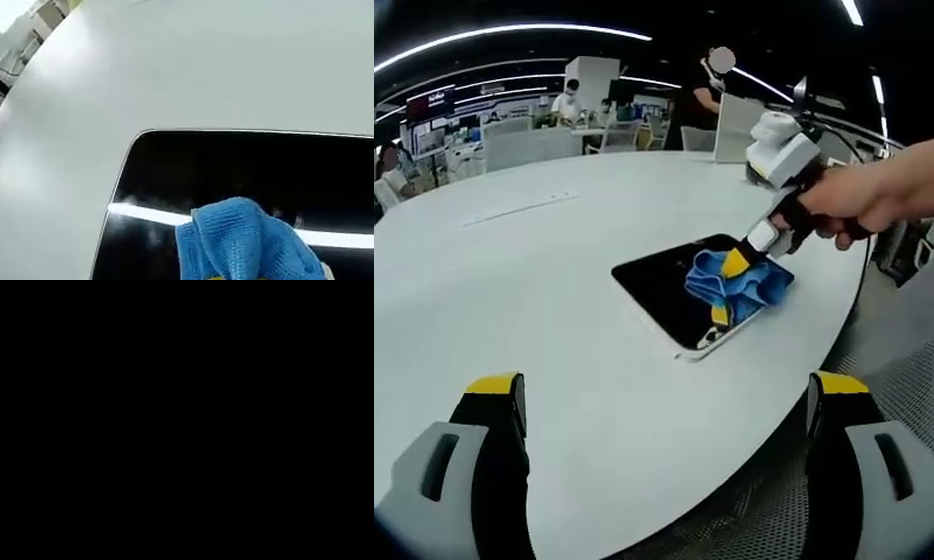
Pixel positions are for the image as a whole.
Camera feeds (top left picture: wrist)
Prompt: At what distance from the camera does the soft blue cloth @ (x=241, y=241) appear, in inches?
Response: 3.8 in.

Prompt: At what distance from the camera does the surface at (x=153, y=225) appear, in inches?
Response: 6.4 in.

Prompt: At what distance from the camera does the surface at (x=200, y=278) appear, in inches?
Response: 4.1 in.

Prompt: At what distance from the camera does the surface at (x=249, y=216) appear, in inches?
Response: 4.1 in.

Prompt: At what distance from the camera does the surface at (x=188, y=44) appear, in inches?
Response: 10.7 in.

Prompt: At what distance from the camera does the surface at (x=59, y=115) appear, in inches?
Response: 12.8 in.

